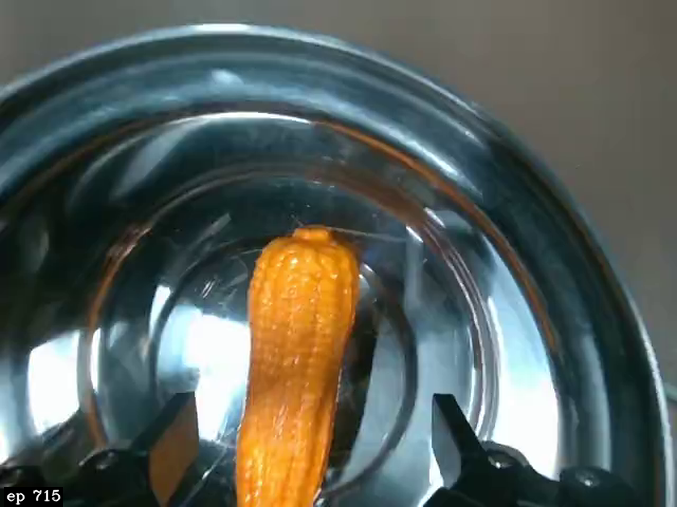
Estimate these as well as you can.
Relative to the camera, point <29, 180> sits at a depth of 17.4 centimeters.
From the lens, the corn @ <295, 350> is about 17.4 centimeters away.
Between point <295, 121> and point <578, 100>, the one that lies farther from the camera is point <578, 100>.
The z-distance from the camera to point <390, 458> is 21.8 centimeters.
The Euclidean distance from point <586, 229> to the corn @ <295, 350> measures 14.1 centimeters.
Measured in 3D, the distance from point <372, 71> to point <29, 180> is 15.5 centimeters.
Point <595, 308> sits 17.9 centimeters from the camera.
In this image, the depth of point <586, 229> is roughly 18.4 centimeters.
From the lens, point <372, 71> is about 17.7 centimeters away.
